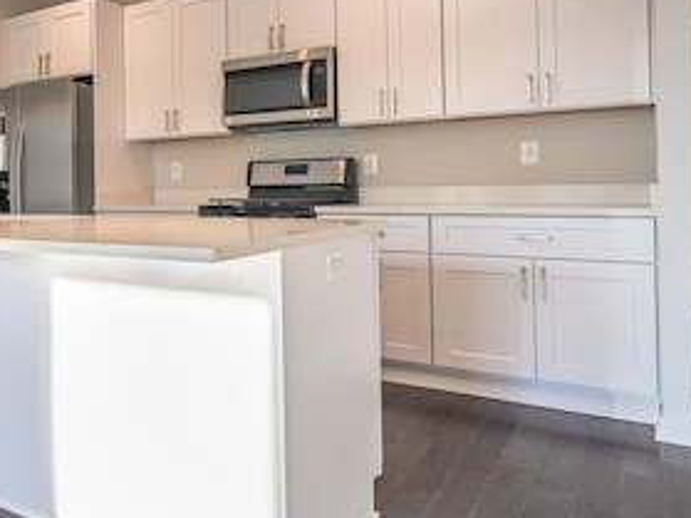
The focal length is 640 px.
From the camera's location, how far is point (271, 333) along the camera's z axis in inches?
58.4

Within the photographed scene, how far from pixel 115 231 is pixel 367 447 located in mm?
992

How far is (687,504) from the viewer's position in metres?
2.32

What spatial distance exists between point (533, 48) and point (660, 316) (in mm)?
1318

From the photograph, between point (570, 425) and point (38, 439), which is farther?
point (570, 425)

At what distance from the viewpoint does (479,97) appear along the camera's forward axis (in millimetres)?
3345

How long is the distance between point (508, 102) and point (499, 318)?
1.06 metres

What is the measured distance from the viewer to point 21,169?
13.3 ft

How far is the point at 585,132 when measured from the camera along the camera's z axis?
344 cm

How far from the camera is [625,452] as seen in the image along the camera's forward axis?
2714mm

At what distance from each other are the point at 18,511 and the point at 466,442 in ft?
5.44

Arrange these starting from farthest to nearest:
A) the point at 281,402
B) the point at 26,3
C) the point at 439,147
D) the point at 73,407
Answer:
1. the point at 26,3
2. the point at 439,147
3. the point at 73,407
4. the point at 281,402

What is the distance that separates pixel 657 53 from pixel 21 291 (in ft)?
8.44

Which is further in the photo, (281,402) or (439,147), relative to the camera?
(439,147)

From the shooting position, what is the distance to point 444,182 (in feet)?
12.2

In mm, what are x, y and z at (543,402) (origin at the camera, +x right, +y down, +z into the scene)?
(841, 614, 3191)

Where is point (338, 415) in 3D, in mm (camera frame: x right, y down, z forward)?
(-41, 407, 1806)

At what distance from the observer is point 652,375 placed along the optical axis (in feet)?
9.61

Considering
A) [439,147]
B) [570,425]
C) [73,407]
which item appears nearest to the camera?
[73,407]

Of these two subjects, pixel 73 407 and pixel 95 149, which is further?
pixel 95 149

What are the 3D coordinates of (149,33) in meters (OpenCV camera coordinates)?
(-1.35, -1.55, 4.06)

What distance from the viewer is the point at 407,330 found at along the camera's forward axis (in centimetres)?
330

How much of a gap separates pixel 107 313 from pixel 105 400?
0.25 m
